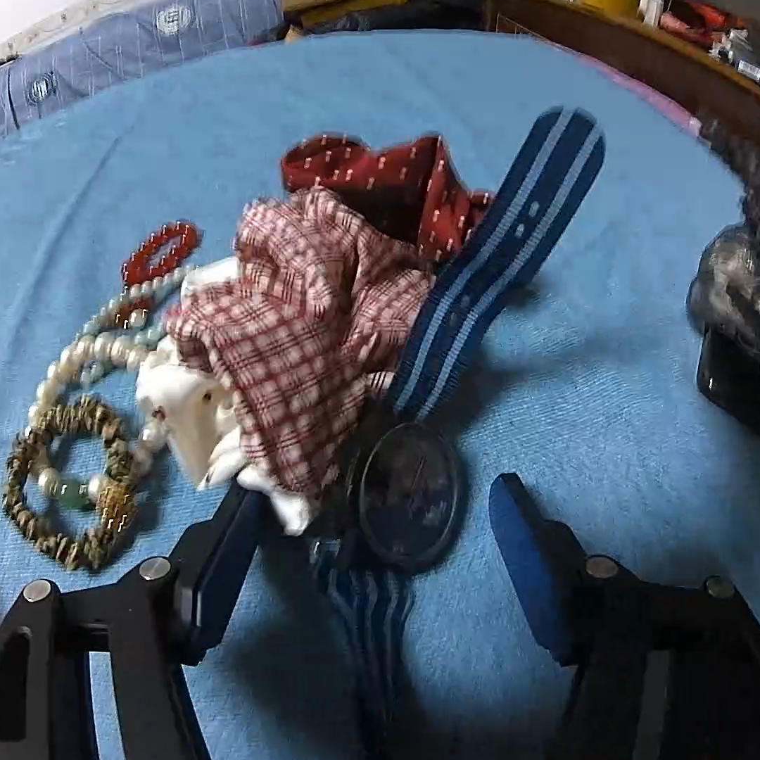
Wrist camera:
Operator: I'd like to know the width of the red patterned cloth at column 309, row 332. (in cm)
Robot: It's about 5.2 cm across.
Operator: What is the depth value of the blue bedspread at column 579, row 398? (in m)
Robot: It's 0.143 m away.
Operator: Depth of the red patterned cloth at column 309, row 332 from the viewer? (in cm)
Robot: Depth: 10.5 cm.
